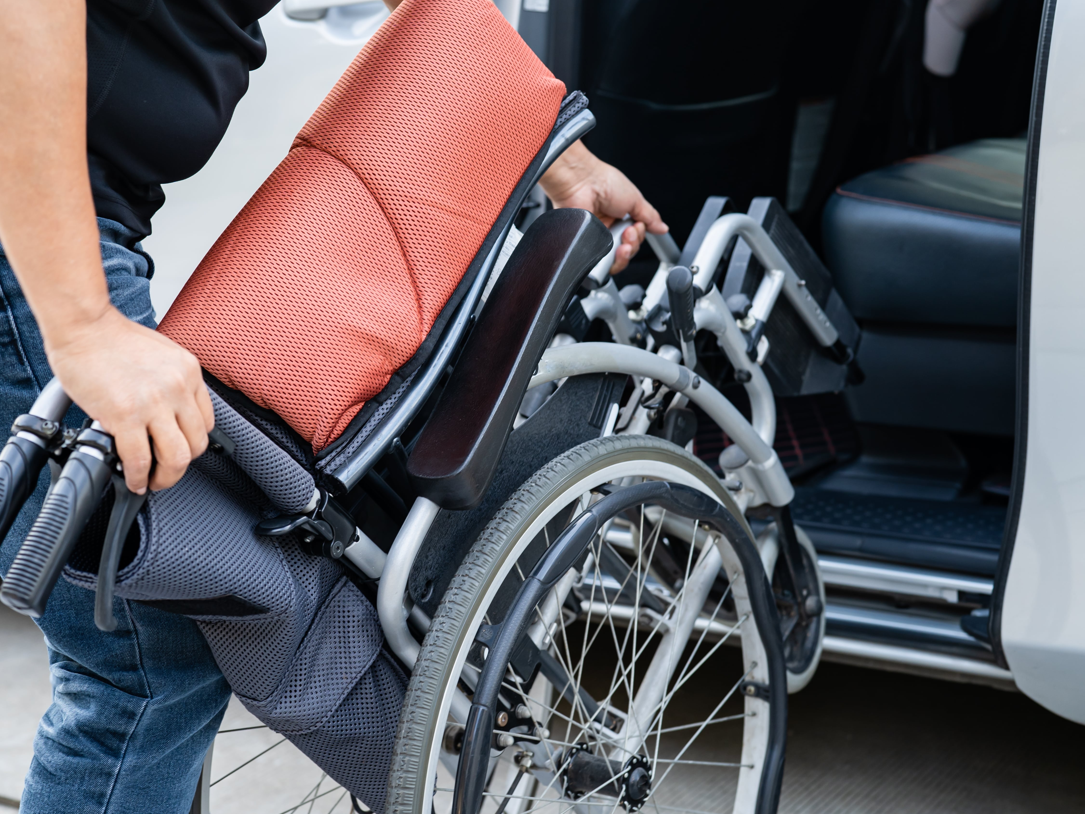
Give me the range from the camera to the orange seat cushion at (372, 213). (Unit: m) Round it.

1.5 metres

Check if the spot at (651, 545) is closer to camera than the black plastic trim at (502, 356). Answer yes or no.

No

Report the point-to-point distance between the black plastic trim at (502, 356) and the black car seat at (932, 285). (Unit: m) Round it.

1.0 metres

